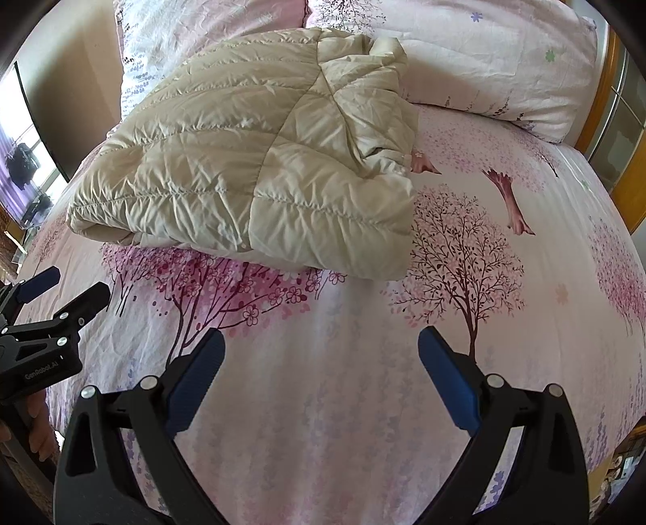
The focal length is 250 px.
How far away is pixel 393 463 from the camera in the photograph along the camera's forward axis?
0.091 m

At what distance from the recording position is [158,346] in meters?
0.127

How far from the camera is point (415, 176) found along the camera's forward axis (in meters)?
0.213

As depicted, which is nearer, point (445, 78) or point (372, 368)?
point (372, 368)

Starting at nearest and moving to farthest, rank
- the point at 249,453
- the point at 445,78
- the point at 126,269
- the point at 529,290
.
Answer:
the point at 249,453 → the point at 529,290 → the point at 126,269 → the point at 445,78

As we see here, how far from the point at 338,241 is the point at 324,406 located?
8.2 cm

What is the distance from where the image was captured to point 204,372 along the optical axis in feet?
0.282

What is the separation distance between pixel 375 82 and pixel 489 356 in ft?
0.669

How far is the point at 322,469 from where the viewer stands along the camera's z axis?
9.1 centimetres

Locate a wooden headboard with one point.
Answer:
[602, 101]

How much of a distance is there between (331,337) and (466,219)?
149 mm

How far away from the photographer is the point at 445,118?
11.41 inches

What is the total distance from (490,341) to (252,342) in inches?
5.67

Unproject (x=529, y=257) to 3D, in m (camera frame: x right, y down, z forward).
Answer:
(0.177, -0.007, 0.156)

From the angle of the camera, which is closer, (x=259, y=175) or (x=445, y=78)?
(x=259, y=175)

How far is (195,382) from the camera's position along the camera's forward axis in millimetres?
77

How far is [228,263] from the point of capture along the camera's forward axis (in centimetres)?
16.0

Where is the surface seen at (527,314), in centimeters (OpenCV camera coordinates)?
(14.6, 3.5, 12.8)
